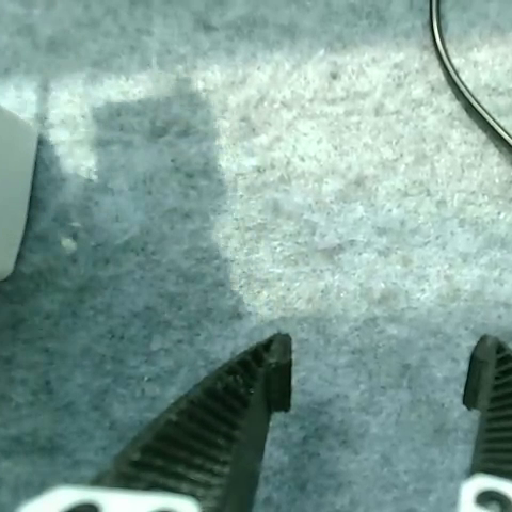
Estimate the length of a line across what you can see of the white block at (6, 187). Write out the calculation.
Actual span ≈ 4.9 cm
Edge pixels: (6, 109), (6, 277)
Span in pixels = 277 - 109 = 168 px
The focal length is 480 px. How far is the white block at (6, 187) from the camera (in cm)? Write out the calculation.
Distance from the camera = focal length · actual span / span in pixels = 480 · 4.9 / 168 = 14.0 cm
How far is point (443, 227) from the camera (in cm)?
14.1
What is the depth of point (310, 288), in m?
0.140
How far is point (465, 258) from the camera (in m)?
0.140
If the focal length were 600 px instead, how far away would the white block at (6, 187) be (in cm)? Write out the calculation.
Distance from the camera = focal length · actual span / span in pixels = 600 · 4.9 / 168 = 17.5 cm
